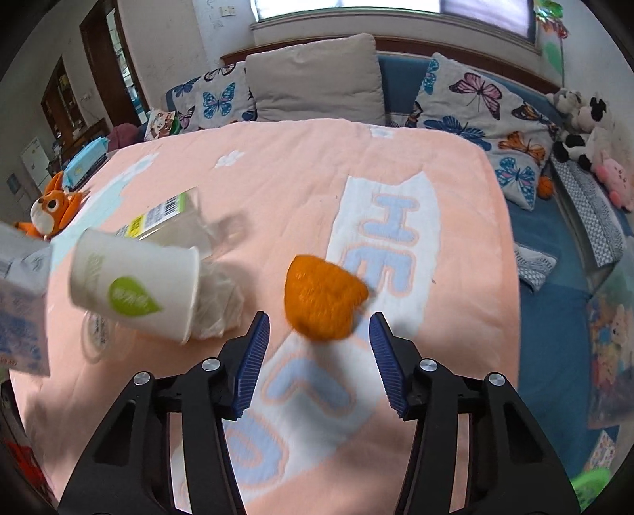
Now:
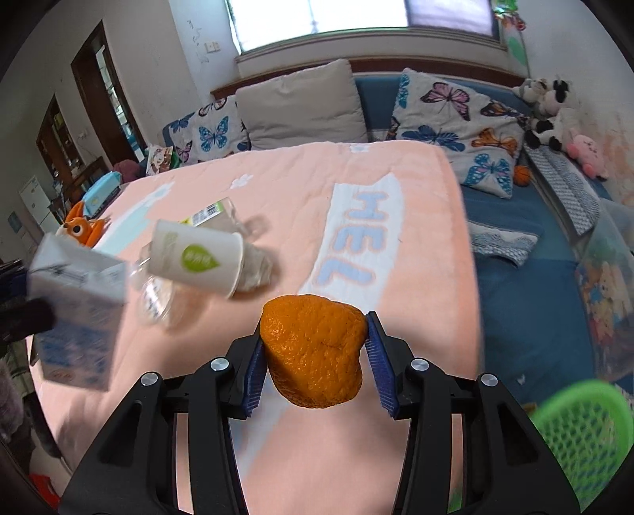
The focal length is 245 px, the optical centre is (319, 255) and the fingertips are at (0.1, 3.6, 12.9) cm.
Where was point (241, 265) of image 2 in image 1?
[194, 307]
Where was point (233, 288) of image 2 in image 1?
[186, 337]
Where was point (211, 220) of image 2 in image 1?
[169, 221]
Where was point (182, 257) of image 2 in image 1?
[109, 294]
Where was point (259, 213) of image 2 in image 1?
[242, 208]
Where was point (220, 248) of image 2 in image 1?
[163, 281]
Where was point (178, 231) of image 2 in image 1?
[107, 253]
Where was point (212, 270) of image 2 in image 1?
[151, 316]
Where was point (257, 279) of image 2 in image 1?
[219, 328]
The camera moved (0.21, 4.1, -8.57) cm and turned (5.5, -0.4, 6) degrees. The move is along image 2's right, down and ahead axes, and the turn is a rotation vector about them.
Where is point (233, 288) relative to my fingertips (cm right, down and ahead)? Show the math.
Same point in image 1: (186, 337)
Lens distortion: too large to triangulate
Depth by eye ≈ 20.8 cm
Right of the camera ≈ -7.6 cm
Down from the camera ≈ 2.9 cm
Offset = (right, down, depth) - fingertips = (-7.6, 2.9, 20.8) - (0.1, 3.6, 12.9) = (-7.7, -0.7, 7.9) cm
Would the fingertips close on that exact spot? no
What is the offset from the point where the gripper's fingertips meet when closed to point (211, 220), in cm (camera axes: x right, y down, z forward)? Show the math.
Same point in image 1: (169, 221)
Lens distortion: too large to triangulate
Depth by eye ≈ 24.9 cm
Right of the camera ≈ -11.8 cm
Down from the camera ≈ -3.9 cm
Offset = (right, down, depth) - fingertips = (-11.8, -3.9, 24.9) - (0.1, 3.6, 12.9) = (-11.9, -7.5, 12.0) cm
Would the fingertips close on that exact spot? no
